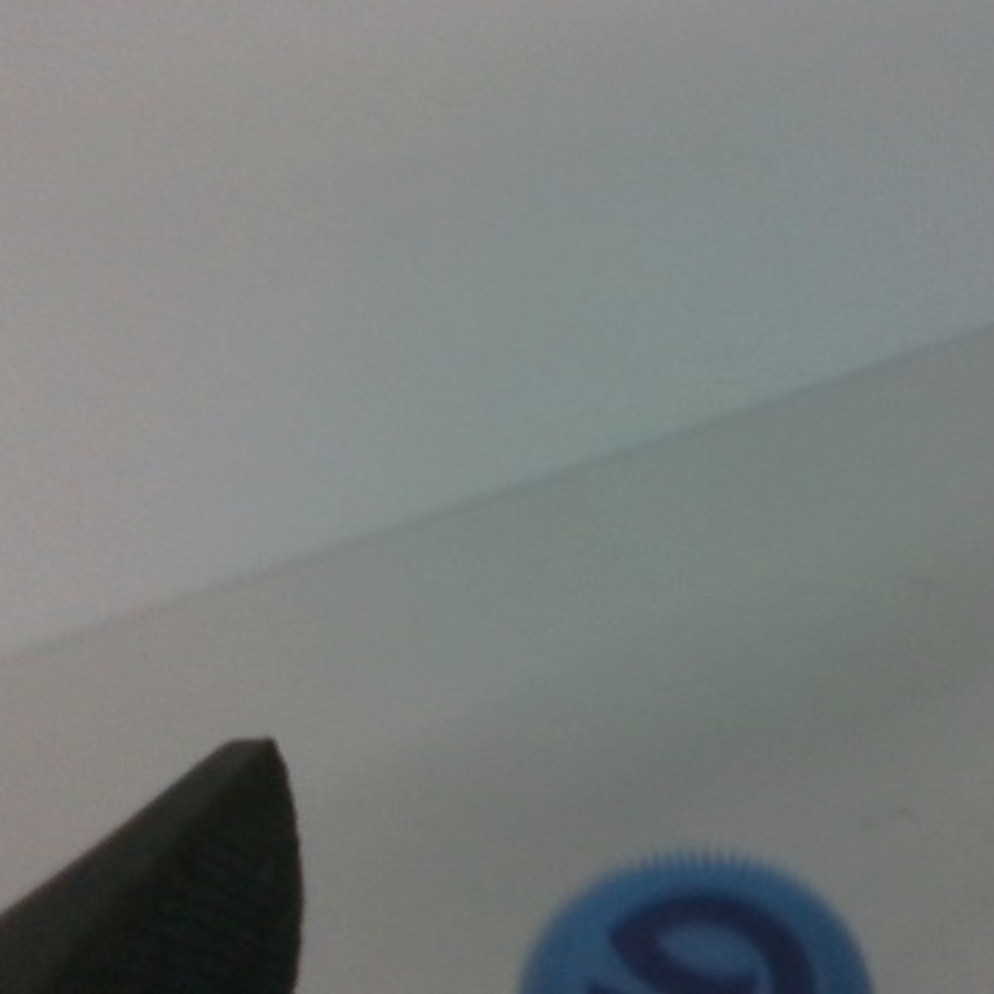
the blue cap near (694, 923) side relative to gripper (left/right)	right
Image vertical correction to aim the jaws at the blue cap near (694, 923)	down
